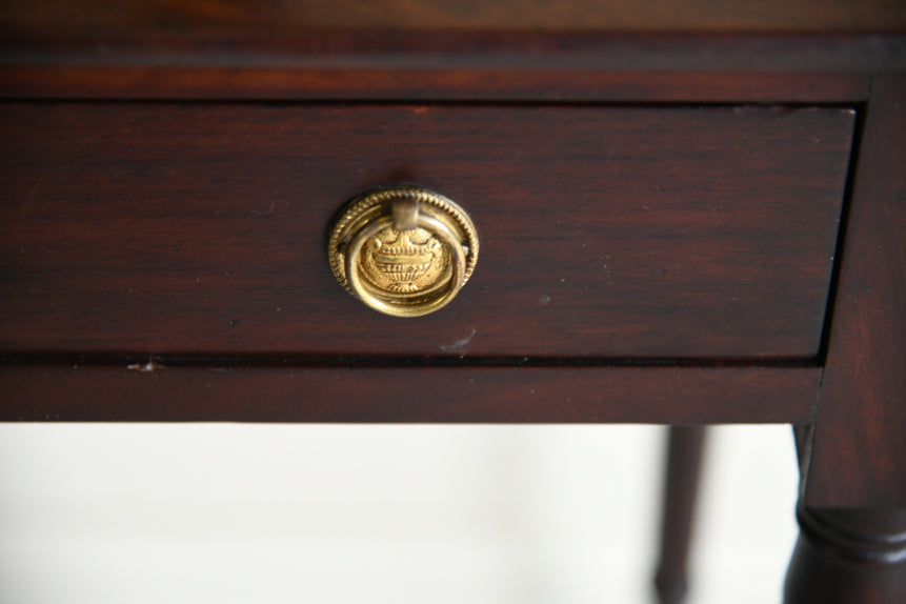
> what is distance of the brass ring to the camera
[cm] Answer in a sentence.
It's 36.8 cm away.
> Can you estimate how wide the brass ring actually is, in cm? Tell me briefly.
Approximately 4.0 cm.
